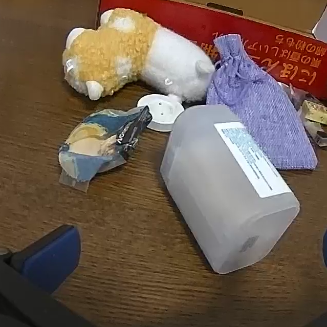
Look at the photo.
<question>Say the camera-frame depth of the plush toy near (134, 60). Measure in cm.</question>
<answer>31.3</answer>
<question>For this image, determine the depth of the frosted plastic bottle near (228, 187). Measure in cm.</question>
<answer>19.3</answer>
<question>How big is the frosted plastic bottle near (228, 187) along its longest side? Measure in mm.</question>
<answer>97</answer>
